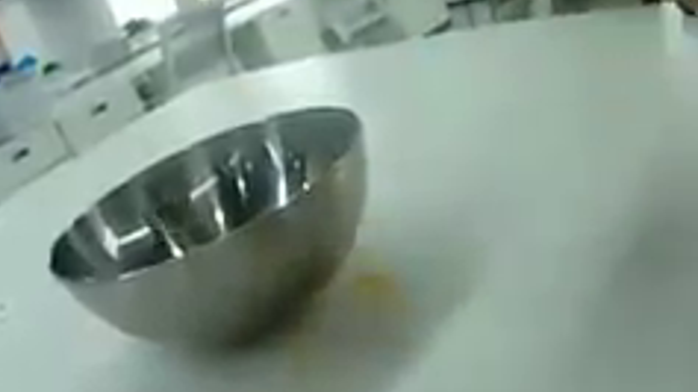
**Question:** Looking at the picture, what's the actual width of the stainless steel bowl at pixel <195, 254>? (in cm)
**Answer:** around 16 cm

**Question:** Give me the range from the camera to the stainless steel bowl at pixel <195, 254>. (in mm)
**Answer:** around 281 mm

